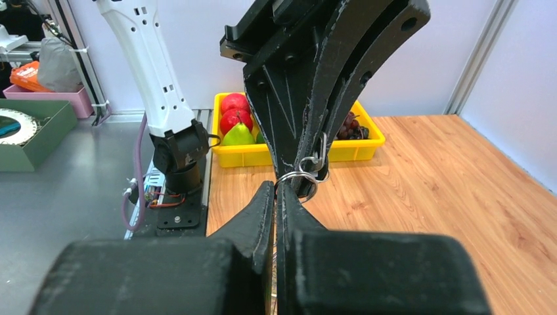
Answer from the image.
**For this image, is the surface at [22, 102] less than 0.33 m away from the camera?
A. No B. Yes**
A.

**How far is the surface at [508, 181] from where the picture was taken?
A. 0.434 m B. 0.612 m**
B.

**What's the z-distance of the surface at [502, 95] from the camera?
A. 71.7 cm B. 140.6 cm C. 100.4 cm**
A.

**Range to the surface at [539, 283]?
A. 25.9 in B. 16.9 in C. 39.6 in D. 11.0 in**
B.

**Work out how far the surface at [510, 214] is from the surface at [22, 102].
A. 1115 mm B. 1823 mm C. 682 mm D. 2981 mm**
A.

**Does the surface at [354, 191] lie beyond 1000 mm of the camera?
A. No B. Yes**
A.

